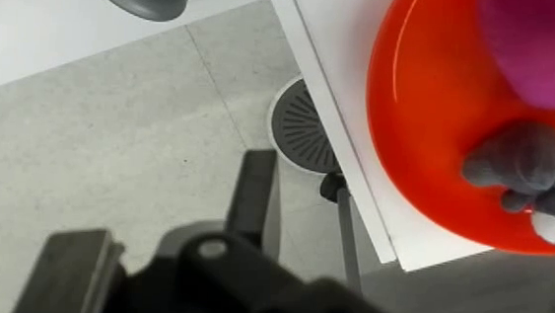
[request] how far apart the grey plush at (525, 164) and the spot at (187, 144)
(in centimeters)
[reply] 110.2 cm
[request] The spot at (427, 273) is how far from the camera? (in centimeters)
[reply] 148.7 cm
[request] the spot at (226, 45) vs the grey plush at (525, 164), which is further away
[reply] The spot at (226, 45)
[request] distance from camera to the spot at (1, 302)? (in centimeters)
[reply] 164.9 cm
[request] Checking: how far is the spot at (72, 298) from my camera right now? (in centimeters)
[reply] 10.6 cm
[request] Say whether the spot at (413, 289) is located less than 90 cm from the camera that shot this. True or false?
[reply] False
